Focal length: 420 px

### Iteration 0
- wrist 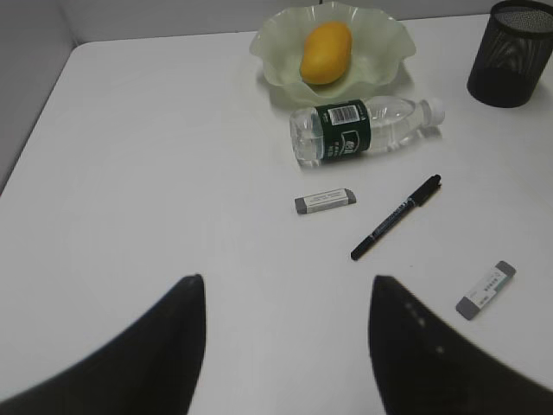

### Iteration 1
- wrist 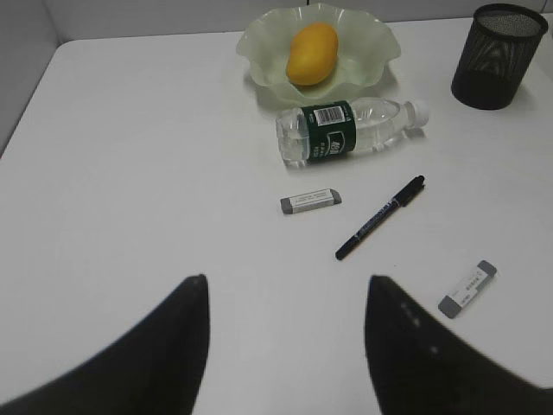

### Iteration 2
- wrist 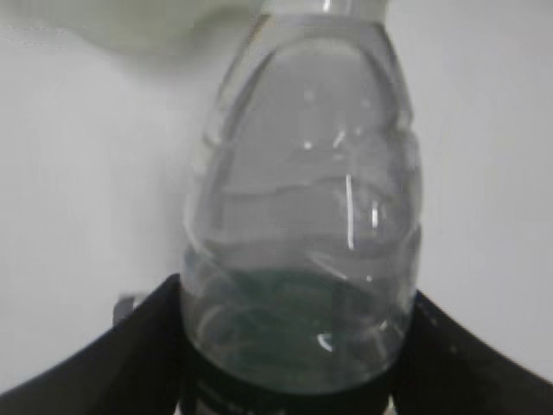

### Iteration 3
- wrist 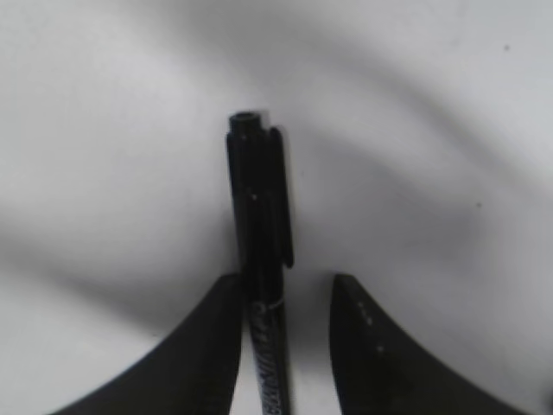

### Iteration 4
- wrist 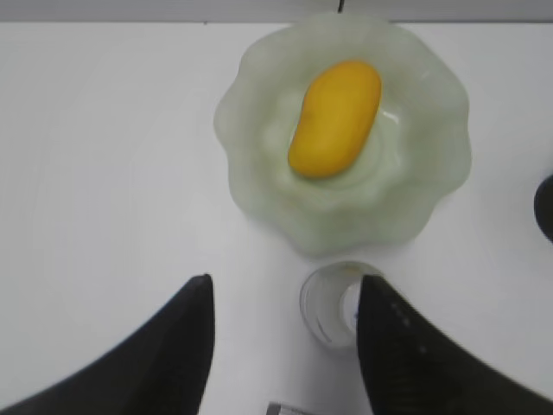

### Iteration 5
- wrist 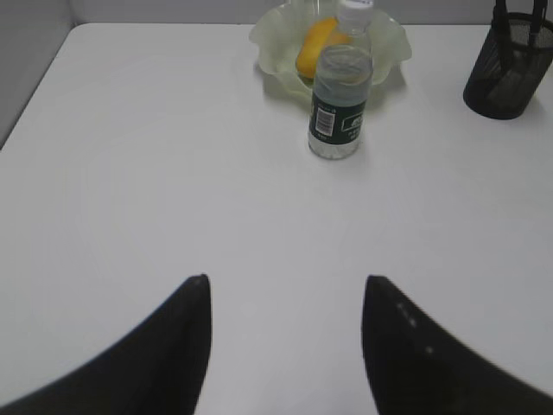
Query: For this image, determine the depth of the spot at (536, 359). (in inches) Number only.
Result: 13.6
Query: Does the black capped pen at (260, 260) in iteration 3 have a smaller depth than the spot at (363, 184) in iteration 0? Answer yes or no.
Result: Yes.
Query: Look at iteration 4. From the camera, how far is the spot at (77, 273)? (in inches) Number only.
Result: 14.8
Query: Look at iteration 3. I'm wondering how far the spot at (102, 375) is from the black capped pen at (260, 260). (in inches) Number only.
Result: 2.5
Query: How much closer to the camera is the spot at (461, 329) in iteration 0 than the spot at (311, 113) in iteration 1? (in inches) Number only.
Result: 4.1
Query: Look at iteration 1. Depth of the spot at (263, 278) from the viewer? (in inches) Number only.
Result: 15.6
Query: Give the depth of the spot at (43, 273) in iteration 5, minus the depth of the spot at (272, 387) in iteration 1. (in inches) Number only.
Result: 2.1
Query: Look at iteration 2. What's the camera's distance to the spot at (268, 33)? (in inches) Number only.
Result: 9.3
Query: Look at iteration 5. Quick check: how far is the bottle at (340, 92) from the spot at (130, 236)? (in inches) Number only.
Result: 9.8
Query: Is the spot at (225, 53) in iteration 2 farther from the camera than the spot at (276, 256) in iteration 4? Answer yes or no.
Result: No.
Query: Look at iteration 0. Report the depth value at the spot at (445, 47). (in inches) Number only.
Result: 24.8
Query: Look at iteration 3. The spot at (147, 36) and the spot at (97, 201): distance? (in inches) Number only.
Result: 1.6
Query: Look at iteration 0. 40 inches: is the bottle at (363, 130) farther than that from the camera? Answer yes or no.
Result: No.
